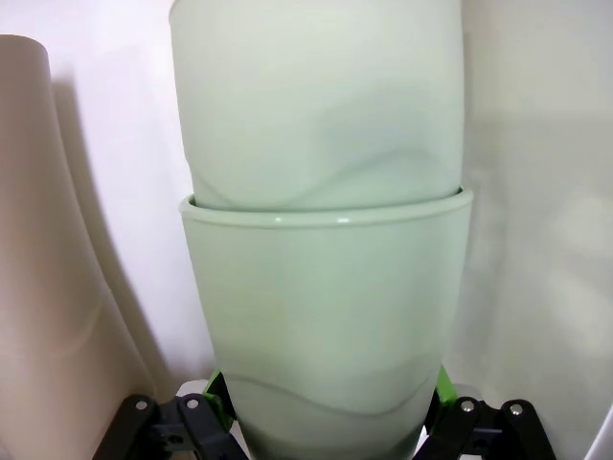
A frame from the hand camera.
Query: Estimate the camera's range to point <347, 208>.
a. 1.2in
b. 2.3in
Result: b
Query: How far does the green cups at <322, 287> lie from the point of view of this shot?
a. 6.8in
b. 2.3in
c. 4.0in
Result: b
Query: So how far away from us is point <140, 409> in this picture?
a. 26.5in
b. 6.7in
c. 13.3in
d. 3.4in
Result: d
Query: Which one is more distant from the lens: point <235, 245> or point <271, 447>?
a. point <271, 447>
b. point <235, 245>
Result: a
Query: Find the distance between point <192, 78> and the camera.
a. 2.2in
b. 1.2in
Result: a
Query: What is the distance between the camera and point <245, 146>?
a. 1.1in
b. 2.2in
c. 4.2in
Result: b
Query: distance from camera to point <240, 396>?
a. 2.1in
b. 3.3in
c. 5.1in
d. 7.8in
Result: b
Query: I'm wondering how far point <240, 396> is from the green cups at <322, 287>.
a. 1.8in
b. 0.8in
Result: a
